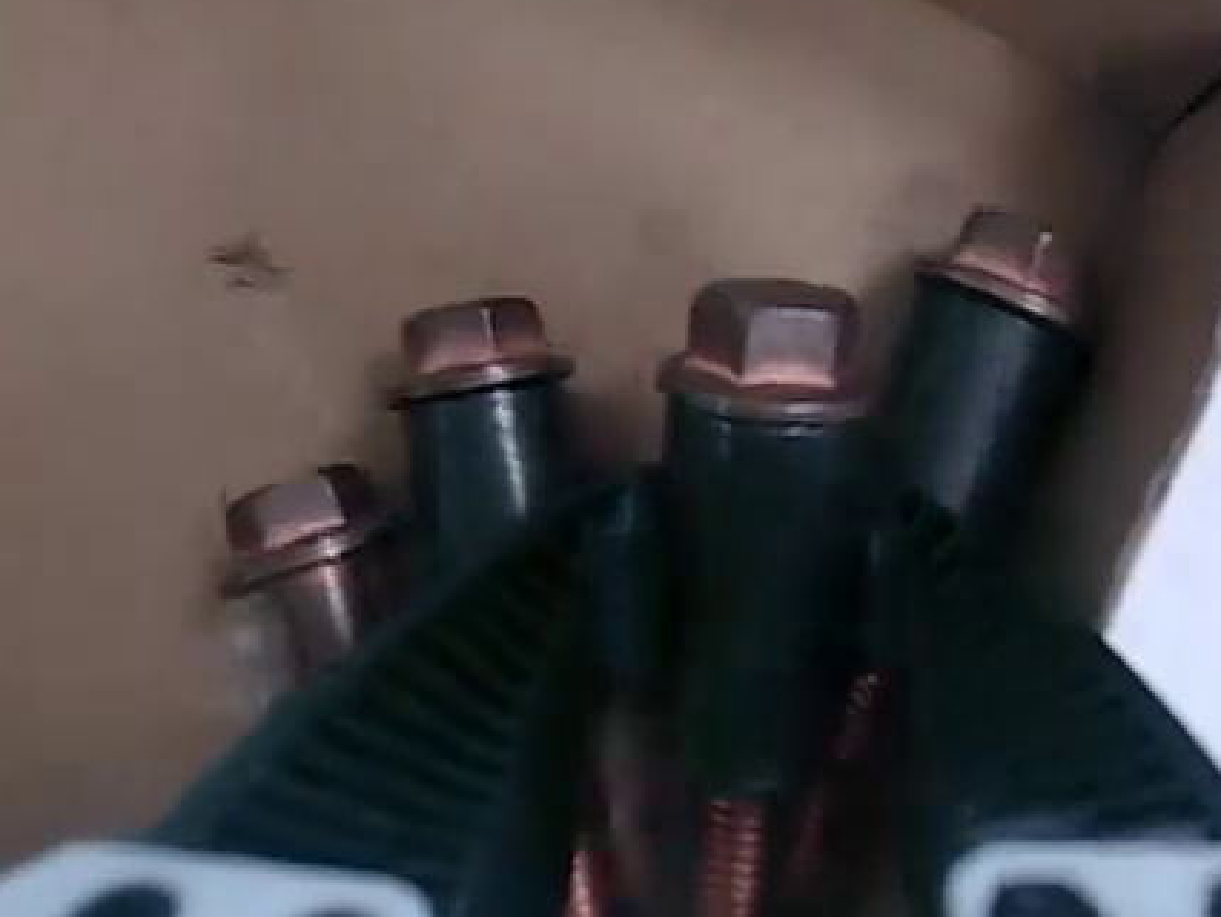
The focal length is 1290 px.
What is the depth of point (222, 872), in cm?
7.6
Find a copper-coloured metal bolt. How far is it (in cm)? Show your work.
Position in the image: (1013, 259)
Edges: (957, 236), (1079, 286)
Size in the image = sqrt((1079 - 957)^2 + (286 - 236)^2) = 132 px
Physical size ≈ 1.4 cm
Distance = focal length * physical size / size in the image = 1290 * 1.4 / 132 = 13.7 cm
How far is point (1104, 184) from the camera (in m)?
0.155
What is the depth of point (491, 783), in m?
0.088
